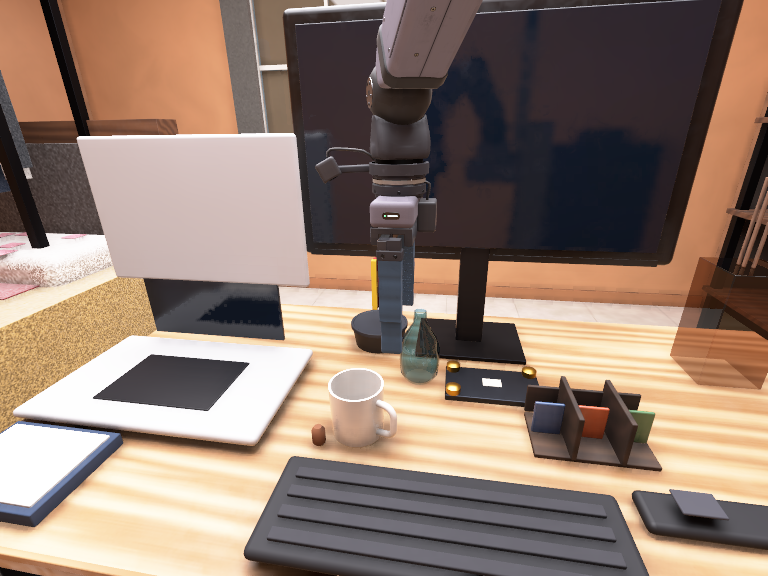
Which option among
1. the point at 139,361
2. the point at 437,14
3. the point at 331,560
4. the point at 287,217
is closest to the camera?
the point at 437,14

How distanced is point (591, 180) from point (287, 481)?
735mm

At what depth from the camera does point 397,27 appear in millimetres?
312

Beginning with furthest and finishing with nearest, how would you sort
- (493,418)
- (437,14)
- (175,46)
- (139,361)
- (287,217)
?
(175,46), (139,361), (287,217), (493,418), (437,14)

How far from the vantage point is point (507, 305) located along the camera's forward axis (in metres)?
2.879

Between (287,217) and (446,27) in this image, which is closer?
(446,27)

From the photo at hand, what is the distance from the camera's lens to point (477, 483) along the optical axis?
52.5 cm

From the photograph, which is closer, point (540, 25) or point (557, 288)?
point (540, 25)

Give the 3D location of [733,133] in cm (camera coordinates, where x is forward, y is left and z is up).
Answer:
(238.7, -214.8, 95.0)

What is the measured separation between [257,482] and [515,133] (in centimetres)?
73.7

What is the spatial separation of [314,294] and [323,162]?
8.978 ft

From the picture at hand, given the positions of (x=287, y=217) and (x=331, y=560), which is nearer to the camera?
(x=331, y=560)

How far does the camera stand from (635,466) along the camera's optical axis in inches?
22.71

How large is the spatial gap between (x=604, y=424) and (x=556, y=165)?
0.466m

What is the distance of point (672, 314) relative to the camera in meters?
2.701

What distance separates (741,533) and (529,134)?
25.88 inches

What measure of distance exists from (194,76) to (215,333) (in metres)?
2.682

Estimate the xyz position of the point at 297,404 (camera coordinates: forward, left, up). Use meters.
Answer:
(0.728, 0.162, -0.218)

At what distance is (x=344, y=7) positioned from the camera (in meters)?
0.708

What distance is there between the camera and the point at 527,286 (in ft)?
9.716

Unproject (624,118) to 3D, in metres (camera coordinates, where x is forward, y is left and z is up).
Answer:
(0.693, -0.429, 0.302)

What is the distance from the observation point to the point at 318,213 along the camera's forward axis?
2.799 ft

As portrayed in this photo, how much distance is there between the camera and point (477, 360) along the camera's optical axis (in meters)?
0.849
